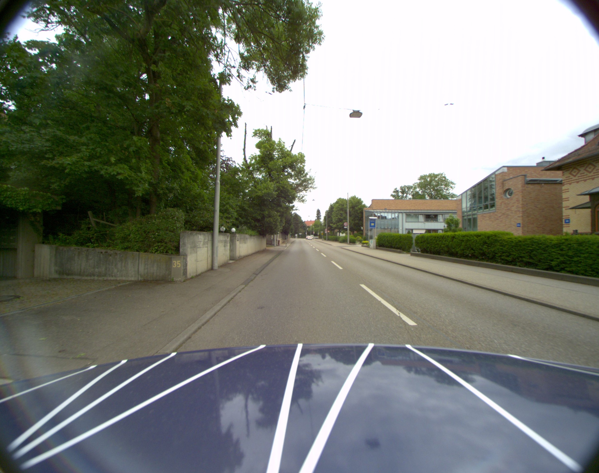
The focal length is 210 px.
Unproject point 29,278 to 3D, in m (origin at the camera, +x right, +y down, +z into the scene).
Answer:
(-8.77, 1.28, 6.81)

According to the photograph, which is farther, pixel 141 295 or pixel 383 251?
pixel 383 251

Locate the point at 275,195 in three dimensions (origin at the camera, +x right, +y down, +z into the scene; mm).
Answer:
(-2077, -3584, 17624)

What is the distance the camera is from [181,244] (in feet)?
22.4

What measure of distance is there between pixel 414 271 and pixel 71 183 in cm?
1301

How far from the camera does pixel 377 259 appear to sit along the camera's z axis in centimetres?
1480

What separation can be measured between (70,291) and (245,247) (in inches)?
360

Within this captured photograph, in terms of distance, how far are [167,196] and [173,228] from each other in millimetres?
1643

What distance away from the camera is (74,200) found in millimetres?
8376

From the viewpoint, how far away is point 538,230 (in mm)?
18006

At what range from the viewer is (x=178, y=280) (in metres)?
6.56

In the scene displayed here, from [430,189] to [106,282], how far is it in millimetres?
74665

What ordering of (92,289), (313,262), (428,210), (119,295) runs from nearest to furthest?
(119,295) → (92,289) → (313,262) → (428,210)

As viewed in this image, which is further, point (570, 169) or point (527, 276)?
point (570, 169)

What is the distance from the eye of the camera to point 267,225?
59.1 ft

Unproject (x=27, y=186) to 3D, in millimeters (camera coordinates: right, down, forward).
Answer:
(-10133, -1955, 7813)

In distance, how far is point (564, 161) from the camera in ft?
48.6

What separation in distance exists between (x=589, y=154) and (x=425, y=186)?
169 ft

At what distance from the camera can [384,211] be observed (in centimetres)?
4107

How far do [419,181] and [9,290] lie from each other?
78593 mm

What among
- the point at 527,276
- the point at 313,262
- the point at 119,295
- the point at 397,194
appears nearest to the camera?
the point at 119,295

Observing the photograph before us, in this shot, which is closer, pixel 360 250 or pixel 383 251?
pixel 383 251

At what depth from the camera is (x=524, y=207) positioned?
1803cm
